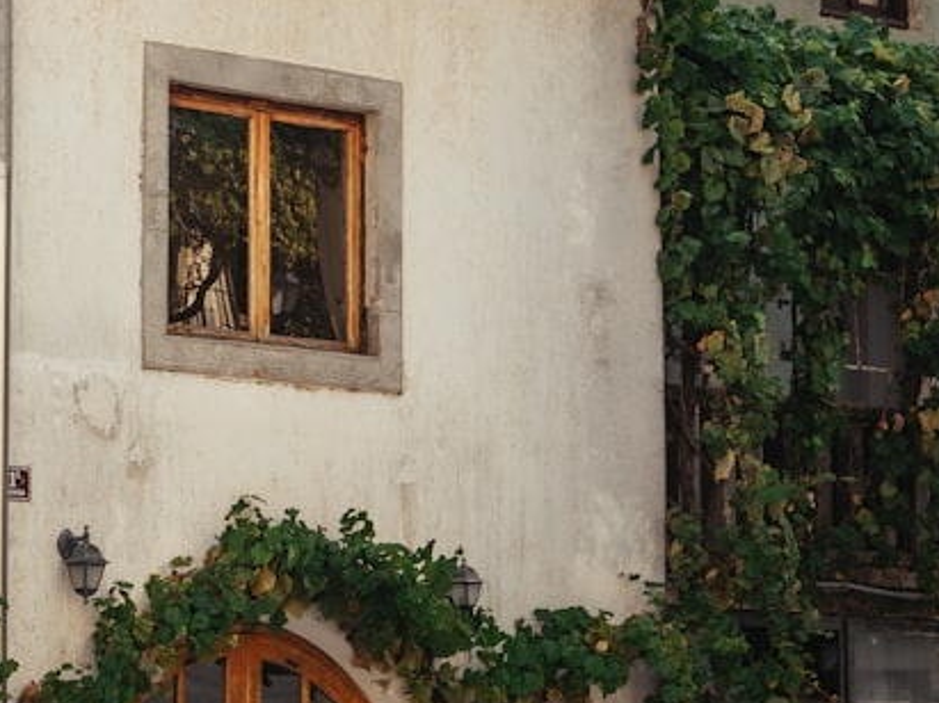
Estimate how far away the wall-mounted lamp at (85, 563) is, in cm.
1639.1
